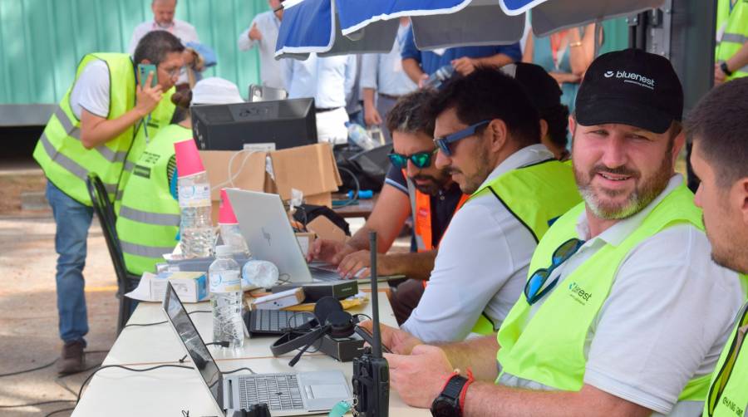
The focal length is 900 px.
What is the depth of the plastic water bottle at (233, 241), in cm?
389.1
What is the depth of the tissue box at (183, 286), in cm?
332.8
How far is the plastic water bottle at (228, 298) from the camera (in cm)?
279.1
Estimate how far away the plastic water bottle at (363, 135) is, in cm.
624.6
